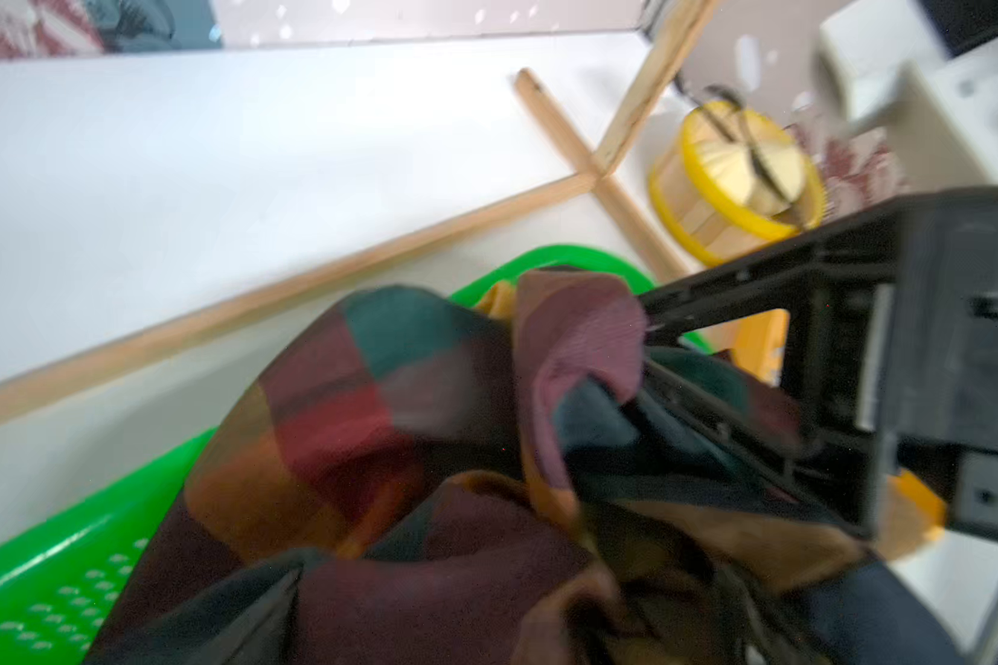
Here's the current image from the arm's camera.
(1) Could you tell me how far to the left or right the green basket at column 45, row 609 is from the fingers?
Solution: Left by 15.4 centimeters.
(2) What is the projected distance from the fingertips to the green basket along the approach direction?
Solution: Approximately 2.3 centimeters.
